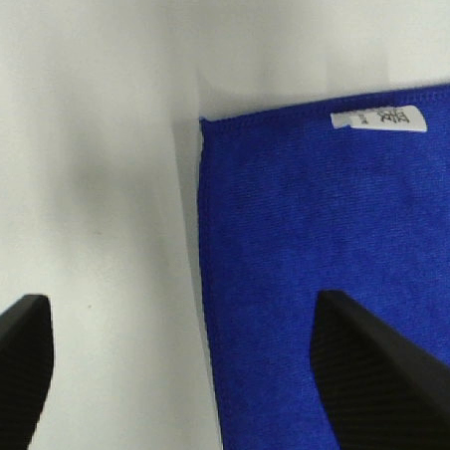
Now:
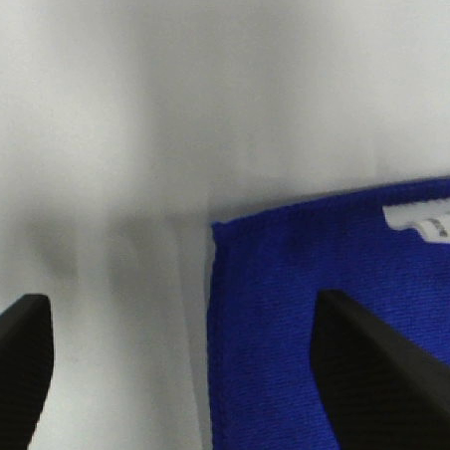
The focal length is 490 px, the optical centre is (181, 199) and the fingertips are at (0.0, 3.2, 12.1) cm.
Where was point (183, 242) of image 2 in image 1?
[178, 134]
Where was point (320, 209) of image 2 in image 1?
[282, 116]
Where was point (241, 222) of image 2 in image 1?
[222, 122]
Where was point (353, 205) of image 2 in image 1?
[308, 113]
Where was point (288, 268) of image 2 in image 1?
[259, 163]
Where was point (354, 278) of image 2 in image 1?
[309, 171]
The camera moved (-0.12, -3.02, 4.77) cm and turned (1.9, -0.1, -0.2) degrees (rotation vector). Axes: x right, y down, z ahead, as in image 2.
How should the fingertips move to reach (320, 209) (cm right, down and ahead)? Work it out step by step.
Same point in image 1: (282, 116)
Lens distortion: small
Corrected for the turn = (282, 116) rotated by (-1.9, 0.1, 0.2) degrees = (283, 133)
Disparity in y = 133 − 209 = -76 px
Pixels from centre = 133 − 199 = -66 px
Depth = (focal length × move down − pixels from centre × move ahead) ÷ disparity = (490 × (-3.02) − (-66) × 4.77) ÷ (-76) = (-1479.8 − (-314.82)) ÷ (-76) = -1164.98 ÷ (-76) = 15.3 cm
Right of the camera = (x − centre x) × depth ÷ focal length = (320 − 181) × 15.3 ÷ 490 = 4.3 cm
Down from the camera = (y − centre y) × depth ÷ focal length = (209 − 199) × 15.3 ÷ 490 = 0.3 cm
Offset = (right, down, depth) − fingertips = (4.3, 0.3, 15.3) − (0.0, 3.2, 12.1) = (4.3, -2.9, 3.2) cm
Between the fingers? no
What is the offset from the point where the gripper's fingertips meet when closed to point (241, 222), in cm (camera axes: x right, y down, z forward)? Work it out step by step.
Same point in image 1: (222, 122)
Lens distortion: small
Corrected for the turn = (222, 122) rotated by (-1.9, 0.1, 0.2) degrees = (223, 139)
Disparity in y = 139 − 222 = -83 px
Pixels from centre = 139 − 199 = -60 px
Depth = (focal length × move down − pixels from centre × move ahead) ÷ disparity = (490 × (-3.02) − (-60) × 4.77) ÷ (-83) = (-1479.8 − (-286.2)) ÷ (-83) = -1193.6 ÷ (-83) = 14.4 cm
Right of the camera = (x − centre x) × depth ÷ focal length = (241 − 181) × 14.4 ÷ 490 = 1.8 cm
Down from the camera = (y − centre y) × depth ÷ focal length = (222 − 199) × 14.4 ÷ 490 = 0.7 cm
Offset = (right, down, depth) − fingertips = (1.8, 0.7, 14.4) − (0.0, 3.2, 12.1) = (1.8, -2.5, 2.3) cm
Between the fingers? no
